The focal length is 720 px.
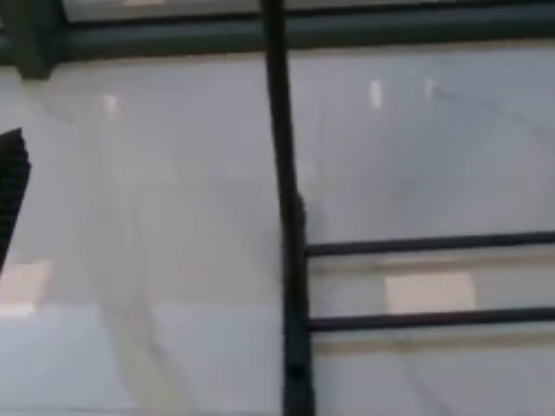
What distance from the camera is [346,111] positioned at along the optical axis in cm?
135.1

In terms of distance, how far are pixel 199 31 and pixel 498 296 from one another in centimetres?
90.3

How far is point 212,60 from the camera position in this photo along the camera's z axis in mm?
1536

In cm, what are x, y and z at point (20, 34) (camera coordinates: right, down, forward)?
(-57.0, -38.5, 153.4)

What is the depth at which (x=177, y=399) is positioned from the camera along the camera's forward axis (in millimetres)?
947

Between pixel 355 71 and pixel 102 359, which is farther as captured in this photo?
pixel 355 71

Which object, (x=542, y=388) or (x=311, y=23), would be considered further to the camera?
(x=311, y=23)

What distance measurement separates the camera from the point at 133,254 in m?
1.146

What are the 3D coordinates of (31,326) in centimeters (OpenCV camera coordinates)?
(-36.8, 17.7, 105.6)

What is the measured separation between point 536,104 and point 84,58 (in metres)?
0.966

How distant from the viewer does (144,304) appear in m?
1.069

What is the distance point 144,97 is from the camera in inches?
57.35

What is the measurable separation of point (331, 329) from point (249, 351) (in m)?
0.116

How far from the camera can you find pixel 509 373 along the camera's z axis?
938 millimetres

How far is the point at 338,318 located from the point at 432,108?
50.8cm

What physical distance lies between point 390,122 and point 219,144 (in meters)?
0.317

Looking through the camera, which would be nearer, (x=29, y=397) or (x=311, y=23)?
(x=29, y=397)

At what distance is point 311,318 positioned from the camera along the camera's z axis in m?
1.003

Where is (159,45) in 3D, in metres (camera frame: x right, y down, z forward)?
(-0.267, -0.364, 1.572)

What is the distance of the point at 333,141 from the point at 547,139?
363mm

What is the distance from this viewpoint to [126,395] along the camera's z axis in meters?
0.958
